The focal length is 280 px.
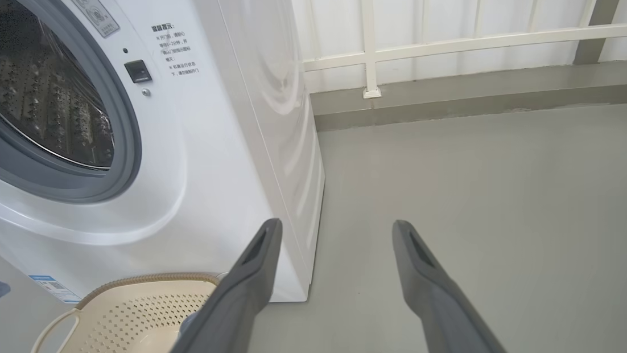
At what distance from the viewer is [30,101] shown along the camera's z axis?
17.96 inches

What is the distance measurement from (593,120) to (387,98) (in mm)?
674

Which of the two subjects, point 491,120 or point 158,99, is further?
point 491,120

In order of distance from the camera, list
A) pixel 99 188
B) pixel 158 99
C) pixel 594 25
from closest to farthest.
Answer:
pixel 158 99
pixel 99 188
pixel 594 25

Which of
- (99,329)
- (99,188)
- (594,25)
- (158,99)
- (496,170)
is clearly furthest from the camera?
(594,25)

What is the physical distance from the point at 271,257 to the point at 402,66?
1.25 metres

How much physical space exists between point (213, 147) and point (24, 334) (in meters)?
0.72

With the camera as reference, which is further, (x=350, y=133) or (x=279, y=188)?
(x=350, y=133)

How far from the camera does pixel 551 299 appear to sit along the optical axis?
43.9cm

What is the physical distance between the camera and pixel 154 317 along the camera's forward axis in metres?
0.54

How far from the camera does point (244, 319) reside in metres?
0.07

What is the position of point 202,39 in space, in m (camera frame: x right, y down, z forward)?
(-0.102, -0.126, 0.262)

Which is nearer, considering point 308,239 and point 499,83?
point 308,239

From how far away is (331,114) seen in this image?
1.09 m

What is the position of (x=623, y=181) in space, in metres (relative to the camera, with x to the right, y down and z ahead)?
(0.739, 0.011, 0.599)

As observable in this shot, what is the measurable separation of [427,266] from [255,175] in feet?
0.96

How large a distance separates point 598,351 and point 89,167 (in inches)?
33.87

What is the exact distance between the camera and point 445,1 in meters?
0.95

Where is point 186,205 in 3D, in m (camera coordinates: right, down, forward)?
(-0.173, 0.040, 0.391)

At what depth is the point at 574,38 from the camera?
0.89 meters

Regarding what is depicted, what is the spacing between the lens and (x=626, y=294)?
1.352ft

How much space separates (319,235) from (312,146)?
0.706 ft

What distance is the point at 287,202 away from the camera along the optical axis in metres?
0.45
